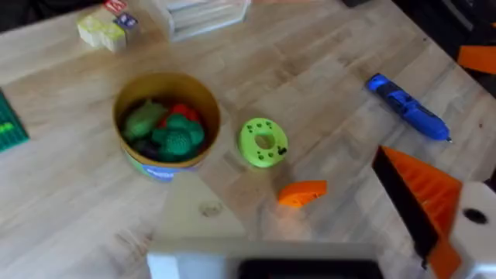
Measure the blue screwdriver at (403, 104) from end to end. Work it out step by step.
Physical size ≈ 24.0 cm
Endpoints: (370, 79), (451, 141)
Apparent size = √((451 - 370)² + (141 - 79)²) = 102 px
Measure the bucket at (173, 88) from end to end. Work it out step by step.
Physical size ≈ 13.9 cm
Endpoints: (122, 147), (212, 95)
Apparent size = √((212 - 122)² + (147 - 95)²) = 104 px
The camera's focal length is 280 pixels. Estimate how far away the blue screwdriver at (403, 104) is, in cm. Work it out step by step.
Depth = focal length · physical size / apparent size = 280 · 24.0 / 102 = 65.9 cm
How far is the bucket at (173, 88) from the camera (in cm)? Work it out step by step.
Depth = focal length · physical size / apparent size = 280 · 13.9 / 104 = 37.4 cm
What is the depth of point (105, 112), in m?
0.444
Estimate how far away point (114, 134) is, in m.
0.434
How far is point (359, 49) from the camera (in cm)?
71.7
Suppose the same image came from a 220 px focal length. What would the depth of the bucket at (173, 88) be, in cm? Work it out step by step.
Depth = focal length · physical size / apparent size = 220 · 13.9 / 104 = 29.4 cm
